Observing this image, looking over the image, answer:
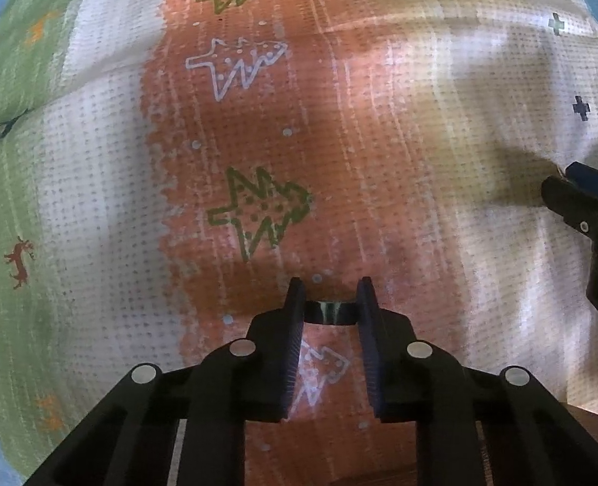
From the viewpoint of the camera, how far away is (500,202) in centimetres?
12.7

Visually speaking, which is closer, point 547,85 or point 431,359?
point 431,359

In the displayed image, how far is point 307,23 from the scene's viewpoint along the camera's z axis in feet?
0.413

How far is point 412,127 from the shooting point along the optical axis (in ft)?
0.425

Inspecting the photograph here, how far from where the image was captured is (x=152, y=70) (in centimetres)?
11.6

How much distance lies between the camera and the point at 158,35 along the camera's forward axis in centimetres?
13.3

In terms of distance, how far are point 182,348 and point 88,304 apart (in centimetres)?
4.9

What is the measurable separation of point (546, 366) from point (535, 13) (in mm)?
203

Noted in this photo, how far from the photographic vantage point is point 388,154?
130 millimetres

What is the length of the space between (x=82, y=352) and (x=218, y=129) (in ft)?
0.392

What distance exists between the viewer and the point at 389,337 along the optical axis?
8.3 cm

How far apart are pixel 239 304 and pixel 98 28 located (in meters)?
0.177

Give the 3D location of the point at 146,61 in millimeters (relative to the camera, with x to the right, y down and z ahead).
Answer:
(-73, -80, 120)

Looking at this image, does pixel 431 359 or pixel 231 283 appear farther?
pixel 231 283

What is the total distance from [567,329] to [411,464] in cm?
10.6

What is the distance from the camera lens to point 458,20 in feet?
0.391

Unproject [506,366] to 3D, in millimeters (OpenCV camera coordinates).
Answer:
(96, 62, 123)

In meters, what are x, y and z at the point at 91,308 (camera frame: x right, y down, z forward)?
(-0.092, 0.031, 0.121)

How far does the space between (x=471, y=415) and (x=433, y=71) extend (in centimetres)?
14.1

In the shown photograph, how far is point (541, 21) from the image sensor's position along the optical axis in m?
0.117
